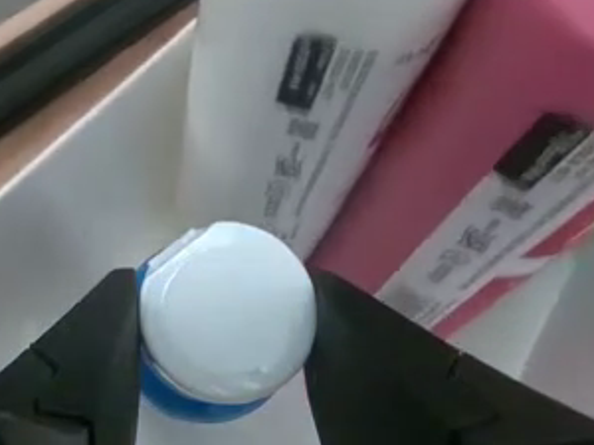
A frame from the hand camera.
The camera sees the white bottle near (335, 6) at a depth of 10 centimetres.
From the viewpoint of this photo, the spot at pixel (541, 2) is 10 centimetres away.
The range offset of the spot at pixel (0, 173) beyond the spot at pixel (531, 216) is 9 centimetres.
The estimated depth of the white cap near (226, 313) from the camera is 10 centimetres.
The vector from the white bottle near (335, 6) to the spot at pixel (541, 2) has a length of 3 centimetres.
